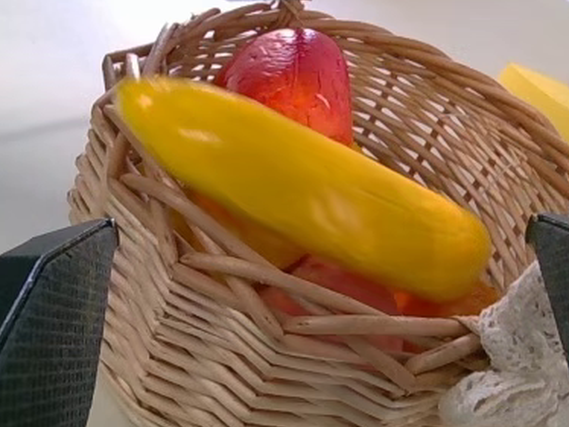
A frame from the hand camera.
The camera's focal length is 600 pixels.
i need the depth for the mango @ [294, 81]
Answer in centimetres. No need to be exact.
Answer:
~23 cm
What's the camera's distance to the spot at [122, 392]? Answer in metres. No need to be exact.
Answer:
~0.21 m
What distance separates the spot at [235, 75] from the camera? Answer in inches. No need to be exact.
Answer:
~9 in
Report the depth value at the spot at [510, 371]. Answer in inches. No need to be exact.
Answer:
~6 in
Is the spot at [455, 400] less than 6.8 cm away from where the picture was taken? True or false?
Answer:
false
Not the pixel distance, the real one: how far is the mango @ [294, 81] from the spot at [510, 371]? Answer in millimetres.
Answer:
~131 mm
